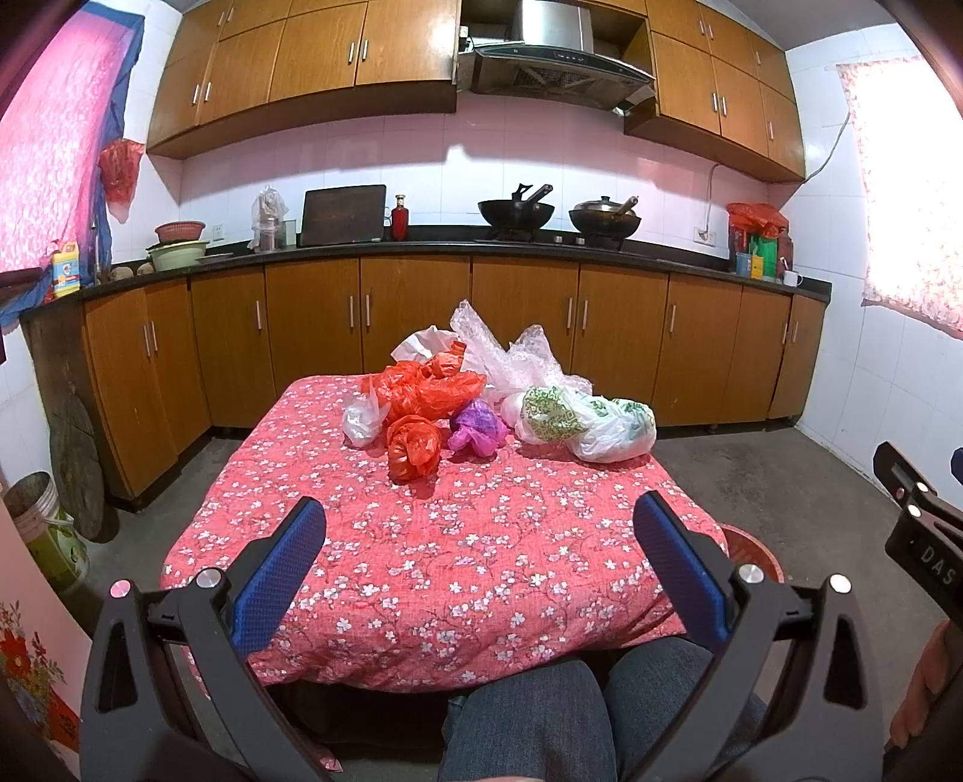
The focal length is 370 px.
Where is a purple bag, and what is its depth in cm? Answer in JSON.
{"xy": [476, 424], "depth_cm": 42.3}
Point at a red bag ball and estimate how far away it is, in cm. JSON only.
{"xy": [413, 435], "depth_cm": 37.5}
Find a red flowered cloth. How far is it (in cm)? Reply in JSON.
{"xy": [476, 571], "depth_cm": 27.4}
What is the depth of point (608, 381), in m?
1.376
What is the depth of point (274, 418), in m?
0.514
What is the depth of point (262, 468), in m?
0.384
